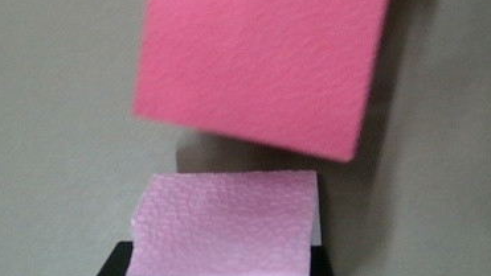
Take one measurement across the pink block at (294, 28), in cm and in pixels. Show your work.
Physical span ≈ 5.8 cm
Endpoints: (149, 0), (376, 44)
Span in pixels = √((376 - 149)² + (44 - 0)²) = 231 px
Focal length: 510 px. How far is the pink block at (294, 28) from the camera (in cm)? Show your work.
Depth = focal length × physical span / span in pixels = 510 × 5.8 / 231 = 12.8 cm
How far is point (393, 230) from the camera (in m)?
0.193
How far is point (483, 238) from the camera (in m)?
0.189
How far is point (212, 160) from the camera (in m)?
0.196
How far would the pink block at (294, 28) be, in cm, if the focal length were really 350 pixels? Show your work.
Depth = focal length × physical span / span in pixels = 350 × 5.8 / 231 = 8.8 cm
